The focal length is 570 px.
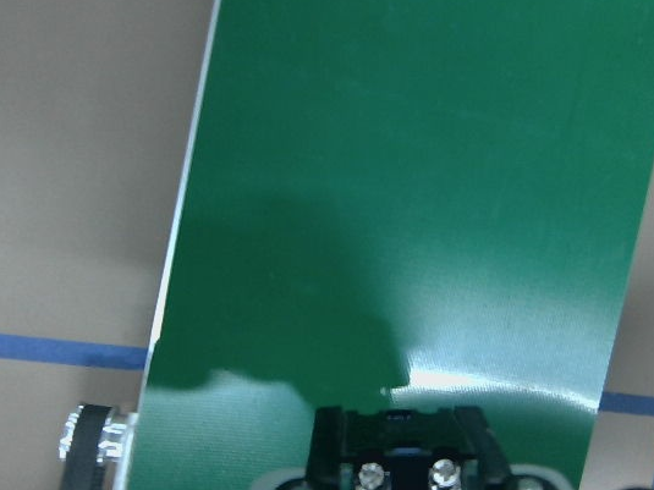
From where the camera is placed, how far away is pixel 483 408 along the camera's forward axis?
7.33 inches

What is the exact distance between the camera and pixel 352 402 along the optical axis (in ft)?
0.594

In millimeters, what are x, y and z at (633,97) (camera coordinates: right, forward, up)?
(101, 181, 49)

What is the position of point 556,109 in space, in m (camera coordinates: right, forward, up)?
(0.074, 0.179, 0.044)

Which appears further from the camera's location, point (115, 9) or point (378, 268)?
point (115, 9)

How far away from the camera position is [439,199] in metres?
0.178

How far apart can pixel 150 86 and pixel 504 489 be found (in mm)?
201

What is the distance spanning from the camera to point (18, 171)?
0.234m

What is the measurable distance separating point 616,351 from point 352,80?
0.197 metres

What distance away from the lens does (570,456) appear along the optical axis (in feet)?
0.625

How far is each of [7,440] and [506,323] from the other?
208mm

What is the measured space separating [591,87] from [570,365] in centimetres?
9.2

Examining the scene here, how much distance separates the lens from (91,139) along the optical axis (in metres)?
0.236

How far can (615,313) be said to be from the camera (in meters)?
0.187

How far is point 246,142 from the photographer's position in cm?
17.1

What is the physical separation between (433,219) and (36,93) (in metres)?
0.168

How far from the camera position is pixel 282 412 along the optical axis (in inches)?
7.07

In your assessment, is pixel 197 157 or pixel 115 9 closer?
pixel 197 157

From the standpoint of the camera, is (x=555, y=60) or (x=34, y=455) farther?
(x=34, y=455)

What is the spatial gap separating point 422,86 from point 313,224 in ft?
0.179

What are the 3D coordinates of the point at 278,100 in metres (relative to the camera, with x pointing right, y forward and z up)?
(-0.015, 0.170, 0.043)
